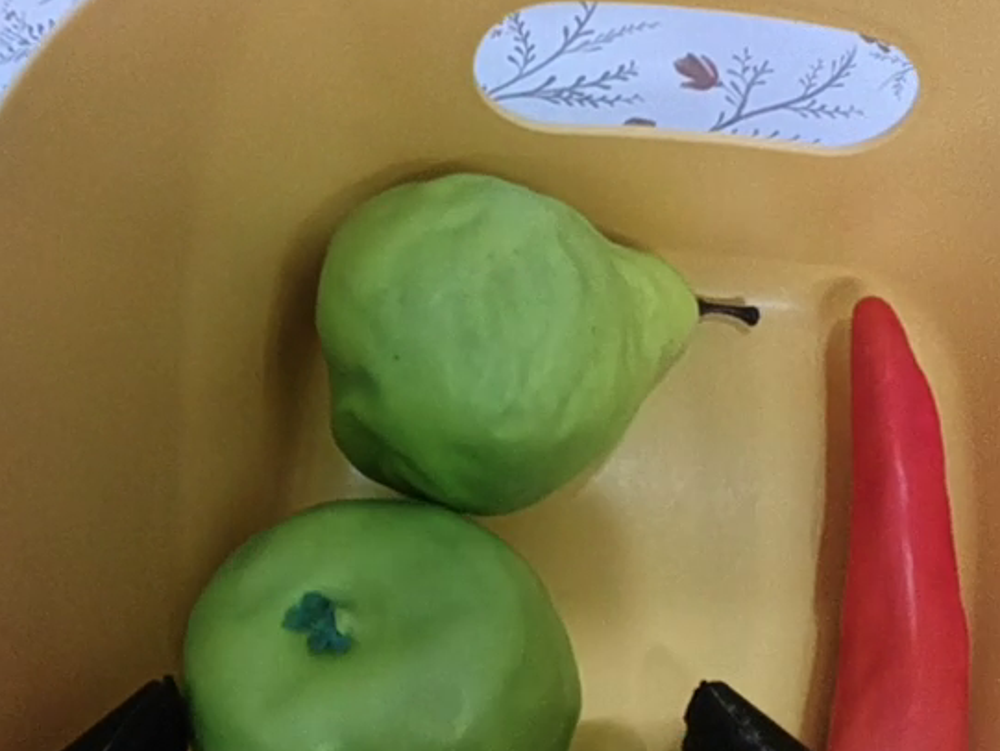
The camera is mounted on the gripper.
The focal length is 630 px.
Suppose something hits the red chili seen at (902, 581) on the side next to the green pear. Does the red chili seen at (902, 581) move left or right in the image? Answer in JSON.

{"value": "right"}

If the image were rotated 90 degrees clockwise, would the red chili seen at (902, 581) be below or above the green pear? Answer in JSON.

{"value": "below"}

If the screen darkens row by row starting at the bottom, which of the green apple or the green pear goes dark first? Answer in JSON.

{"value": "the green apple"}

